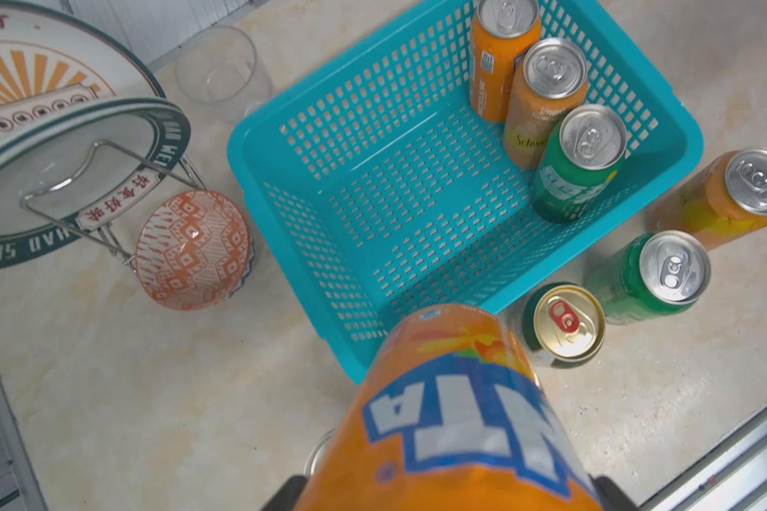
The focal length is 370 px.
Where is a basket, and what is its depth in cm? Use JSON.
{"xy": [386, 192], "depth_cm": 42.5}
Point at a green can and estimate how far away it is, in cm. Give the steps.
Position in the image: (582, 162)
Edges: (548, 139), (604, 187)
Span in the image = sqrt((604 - 548)^2 + (187 - 139)^2) = 74 px
Actual span: about 6.0 cm
Distance from the camera = focal length * actual span / span in the image = 370 * 6.0 / 74 = 30.0 cm
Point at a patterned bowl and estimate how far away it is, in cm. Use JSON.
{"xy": [193, 247], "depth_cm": 41.1}
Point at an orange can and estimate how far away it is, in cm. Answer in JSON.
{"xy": [504, 32], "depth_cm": 32.5}
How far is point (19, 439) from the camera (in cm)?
43.3
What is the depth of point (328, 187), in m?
0.429
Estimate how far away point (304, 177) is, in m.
0.405
